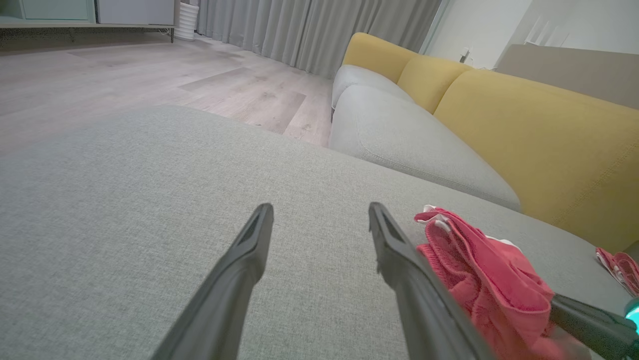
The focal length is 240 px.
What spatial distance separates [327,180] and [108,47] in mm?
2350

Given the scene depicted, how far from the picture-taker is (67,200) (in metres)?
0.21

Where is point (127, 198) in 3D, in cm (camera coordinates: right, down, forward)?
(-18.3, 0.7, 22.8)

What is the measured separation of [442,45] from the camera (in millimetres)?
2574

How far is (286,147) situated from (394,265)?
0.36 metres

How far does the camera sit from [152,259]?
0.19 meters

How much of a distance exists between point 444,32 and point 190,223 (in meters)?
3.36

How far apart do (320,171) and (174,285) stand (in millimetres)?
245

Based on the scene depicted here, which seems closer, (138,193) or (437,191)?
(138,193)

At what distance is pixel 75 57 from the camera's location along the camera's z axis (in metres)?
1.40

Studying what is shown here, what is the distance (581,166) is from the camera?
631mm

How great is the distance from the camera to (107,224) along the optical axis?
20.1cm

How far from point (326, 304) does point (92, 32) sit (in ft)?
9.70

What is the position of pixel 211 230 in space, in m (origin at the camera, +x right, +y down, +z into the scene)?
(-0.101, 0.036, 0.226)

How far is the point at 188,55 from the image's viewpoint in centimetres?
221.5

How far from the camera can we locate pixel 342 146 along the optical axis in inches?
31.71

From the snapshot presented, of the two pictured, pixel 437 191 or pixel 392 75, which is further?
pixel 392 75

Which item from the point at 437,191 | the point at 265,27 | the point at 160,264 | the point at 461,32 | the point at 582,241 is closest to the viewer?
the point at 160,264

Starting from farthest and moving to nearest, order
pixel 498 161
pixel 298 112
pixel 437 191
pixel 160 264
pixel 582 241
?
pixel 298 112 > pixel 498 161 > pixel 582 241 > pixel 437 191 > pixel 160 264

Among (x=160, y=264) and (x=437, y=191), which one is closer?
(x=160, y=264)

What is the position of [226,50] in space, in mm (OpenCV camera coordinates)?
(-1140, -1722, 2937)

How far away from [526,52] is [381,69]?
1.43m

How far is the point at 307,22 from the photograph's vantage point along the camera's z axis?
3.20 metres
